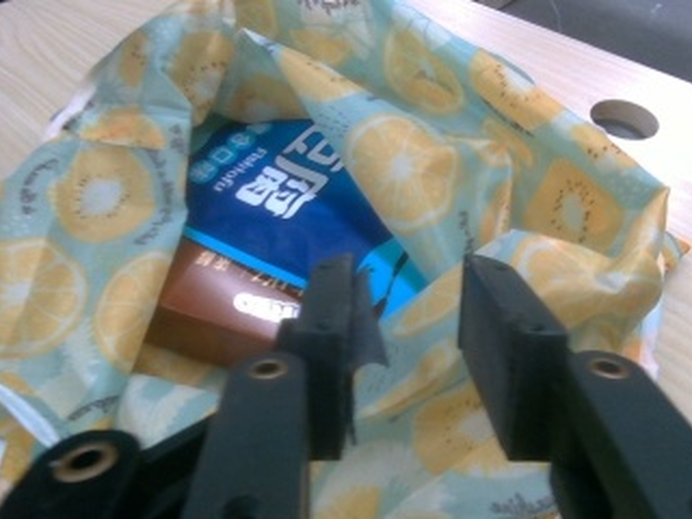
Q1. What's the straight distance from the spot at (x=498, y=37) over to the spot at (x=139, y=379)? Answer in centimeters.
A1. 40.3 centimeters

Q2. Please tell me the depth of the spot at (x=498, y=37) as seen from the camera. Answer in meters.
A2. 0.417 meters

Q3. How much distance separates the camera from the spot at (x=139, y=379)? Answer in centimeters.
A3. 18.4 centimeters

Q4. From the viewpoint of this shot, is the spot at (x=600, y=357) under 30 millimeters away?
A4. No

